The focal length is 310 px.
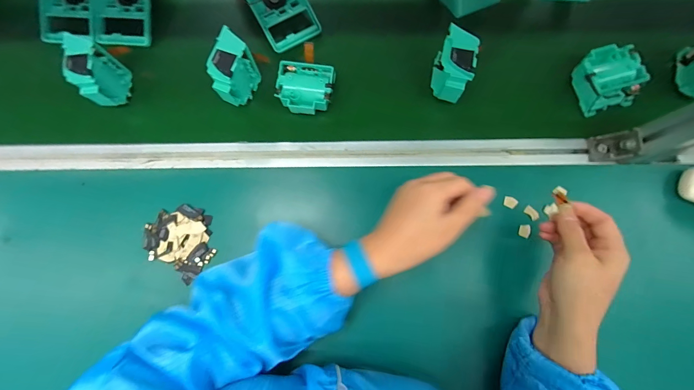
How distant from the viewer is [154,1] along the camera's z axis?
1.608ft

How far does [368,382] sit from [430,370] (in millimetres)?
153

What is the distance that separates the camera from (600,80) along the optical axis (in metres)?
0.417

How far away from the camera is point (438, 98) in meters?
0.452

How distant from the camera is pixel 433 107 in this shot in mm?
465

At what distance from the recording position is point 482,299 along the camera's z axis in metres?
0.418

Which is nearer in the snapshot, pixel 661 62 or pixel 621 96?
pixel 621 96

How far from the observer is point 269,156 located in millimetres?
440

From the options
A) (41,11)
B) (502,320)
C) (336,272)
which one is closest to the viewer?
(336,272)

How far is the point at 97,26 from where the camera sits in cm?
46.5

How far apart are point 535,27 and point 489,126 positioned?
174mm

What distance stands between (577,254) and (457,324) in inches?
7.04

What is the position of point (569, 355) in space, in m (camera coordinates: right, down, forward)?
(0.222, 0.160, 0.311)

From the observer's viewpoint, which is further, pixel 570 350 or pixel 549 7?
pixel 549 7

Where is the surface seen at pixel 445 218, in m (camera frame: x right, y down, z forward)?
(0.096, 0.023, 0.305)

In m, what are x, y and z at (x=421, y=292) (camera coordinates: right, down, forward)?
(0.108, 0.142, 0.455)

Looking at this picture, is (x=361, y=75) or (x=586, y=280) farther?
(x=361, y=75)

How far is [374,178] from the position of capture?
0.440 meters

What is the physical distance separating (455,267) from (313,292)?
0.239 m

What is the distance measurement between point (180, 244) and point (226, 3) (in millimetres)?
368

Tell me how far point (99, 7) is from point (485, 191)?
1.966 feet

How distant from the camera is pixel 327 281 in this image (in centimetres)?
30.2

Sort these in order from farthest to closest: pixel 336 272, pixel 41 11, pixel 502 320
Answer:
pixel 41 11
pixel 502 320
pixel 336 272
